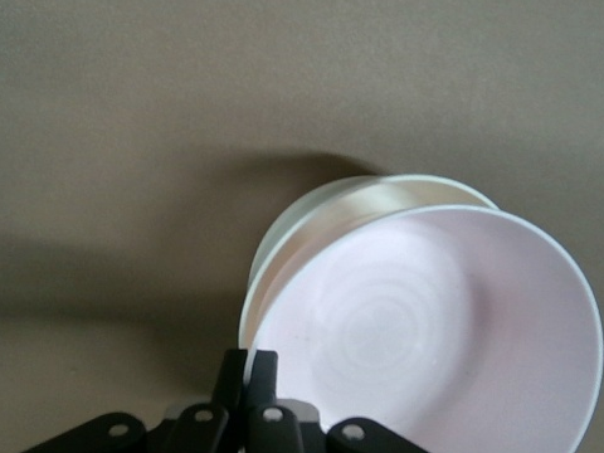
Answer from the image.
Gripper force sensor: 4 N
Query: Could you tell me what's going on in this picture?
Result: A black robotic gripper is at the rim of some pale, nested bowls against a plain brownish-grey surface.
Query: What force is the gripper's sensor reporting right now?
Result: The gripper's sensor is reporting a force of 4 N.
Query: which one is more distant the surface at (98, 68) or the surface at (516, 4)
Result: The surface at (516, 4)
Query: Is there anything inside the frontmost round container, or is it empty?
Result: It's empty
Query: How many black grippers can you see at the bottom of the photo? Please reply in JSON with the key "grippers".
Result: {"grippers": 1}
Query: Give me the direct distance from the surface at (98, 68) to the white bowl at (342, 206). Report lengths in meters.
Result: Approx. 0.101m
